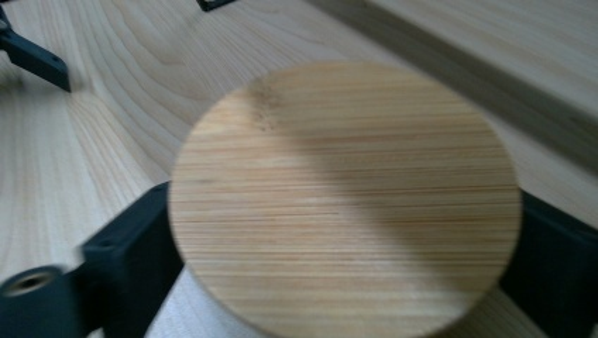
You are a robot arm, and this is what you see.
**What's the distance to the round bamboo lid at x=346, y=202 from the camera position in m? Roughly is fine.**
~0.06 m

